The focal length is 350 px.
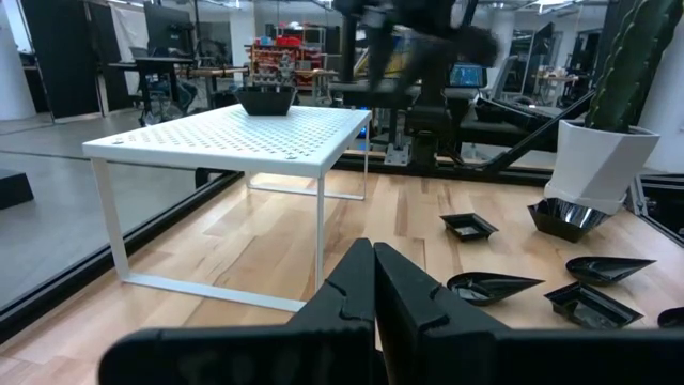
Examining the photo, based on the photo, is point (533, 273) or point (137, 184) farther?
point (137, 184)

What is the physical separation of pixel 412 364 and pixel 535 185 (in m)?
0.758

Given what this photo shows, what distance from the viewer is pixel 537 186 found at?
710 millimetres

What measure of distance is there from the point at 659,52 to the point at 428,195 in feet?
1.311

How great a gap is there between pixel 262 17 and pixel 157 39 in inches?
43.41

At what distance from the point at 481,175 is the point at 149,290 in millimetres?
655

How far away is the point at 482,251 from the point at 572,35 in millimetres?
3454

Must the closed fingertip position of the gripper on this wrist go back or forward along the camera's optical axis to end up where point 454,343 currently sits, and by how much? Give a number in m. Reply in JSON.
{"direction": "back", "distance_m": 0.060}

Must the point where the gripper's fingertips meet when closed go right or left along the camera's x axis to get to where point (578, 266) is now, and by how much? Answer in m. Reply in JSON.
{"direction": "right", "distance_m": 0.283}

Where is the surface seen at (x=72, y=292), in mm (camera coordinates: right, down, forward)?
(-281, 100, 353)

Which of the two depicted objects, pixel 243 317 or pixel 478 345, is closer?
pixel 478 345

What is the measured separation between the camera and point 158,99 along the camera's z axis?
3.228 metres

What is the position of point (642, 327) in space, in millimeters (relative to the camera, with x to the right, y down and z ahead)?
(312, 138, 359)

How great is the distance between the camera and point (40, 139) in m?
3.048

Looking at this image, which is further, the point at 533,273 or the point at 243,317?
the point at 533,273

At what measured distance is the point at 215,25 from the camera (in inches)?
143.30

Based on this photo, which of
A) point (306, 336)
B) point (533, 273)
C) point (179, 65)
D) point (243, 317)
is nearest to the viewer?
point (306, 336)

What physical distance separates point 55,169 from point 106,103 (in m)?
1.139

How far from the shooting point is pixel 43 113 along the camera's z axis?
365.8 centimetres

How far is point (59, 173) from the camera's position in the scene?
8.063 ft

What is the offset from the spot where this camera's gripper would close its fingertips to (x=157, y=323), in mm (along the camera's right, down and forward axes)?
(-187, 102, 215)

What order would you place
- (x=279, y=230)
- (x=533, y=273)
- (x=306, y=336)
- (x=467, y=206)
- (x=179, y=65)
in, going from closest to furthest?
1. (x=306, y=336)
2. (x=533, y=273)
3. (x=279, y=230)
4. (x=467, y=206)
5. (x=179, y=65)

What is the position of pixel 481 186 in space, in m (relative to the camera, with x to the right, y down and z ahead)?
(0.278, -0.018, 0.703)

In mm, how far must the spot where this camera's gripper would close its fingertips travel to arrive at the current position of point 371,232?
406

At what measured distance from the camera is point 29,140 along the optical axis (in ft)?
9.888

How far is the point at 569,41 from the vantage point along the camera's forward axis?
303.7 centimetres

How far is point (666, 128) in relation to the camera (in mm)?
2794
